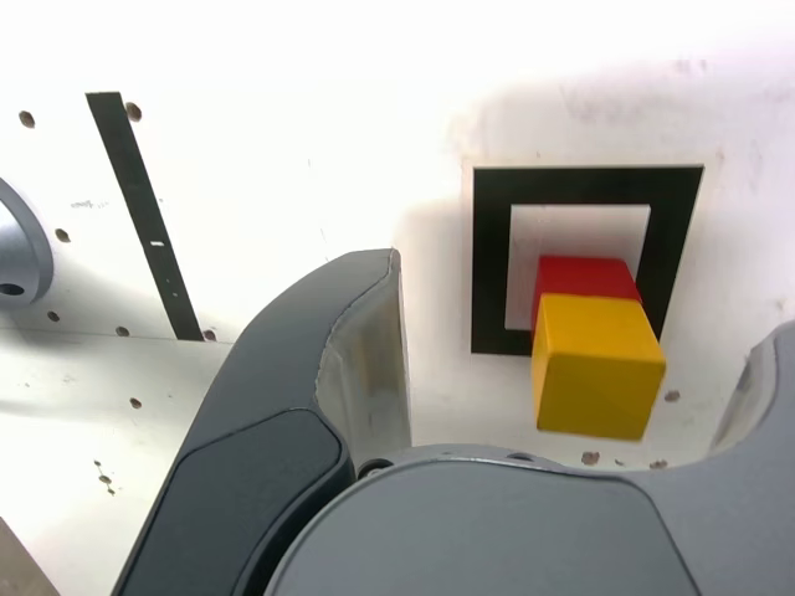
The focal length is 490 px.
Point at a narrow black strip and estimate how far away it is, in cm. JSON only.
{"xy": [106, 106], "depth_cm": 24.0}
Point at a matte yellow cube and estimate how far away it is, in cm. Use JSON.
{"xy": [598, 365], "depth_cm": 17.2}
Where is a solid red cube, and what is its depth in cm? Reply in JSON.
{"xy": [578, 276], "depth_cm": 21.9}
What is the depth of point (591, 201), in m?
0.22
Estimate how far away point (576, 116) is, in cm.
20.4
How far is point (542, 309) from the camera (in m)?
0.20
